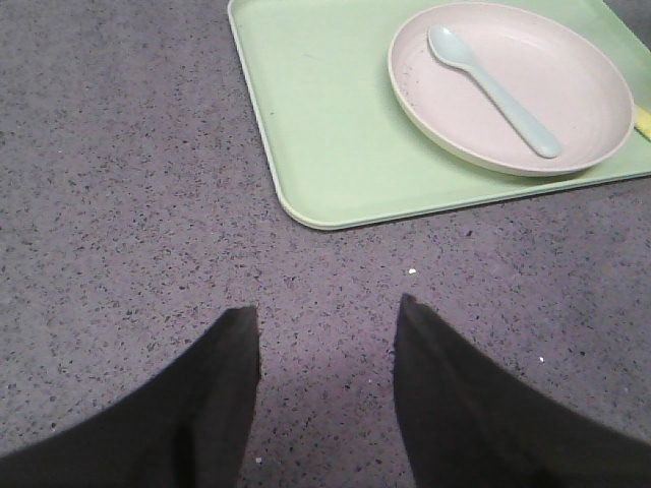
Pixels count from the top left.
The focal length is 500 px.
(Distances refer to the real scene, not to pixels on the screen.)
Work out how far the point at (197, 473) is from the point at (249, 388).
About 3.2 centimeters
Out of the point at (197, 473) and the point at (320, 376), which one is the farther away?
The point at (320, 376)
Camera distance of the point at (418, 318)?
About 10.5 centimeters
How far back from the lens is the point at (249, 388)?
About 10.6 centimeters
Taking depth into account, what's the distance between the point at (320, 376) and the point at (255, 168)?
About 15.4 centimeters
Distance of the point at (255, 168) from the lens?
About 35.6 centimeters
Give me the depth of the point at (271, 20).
About 45.0 centimeters
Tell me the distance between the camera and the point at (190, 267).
About 30.7 centimeters
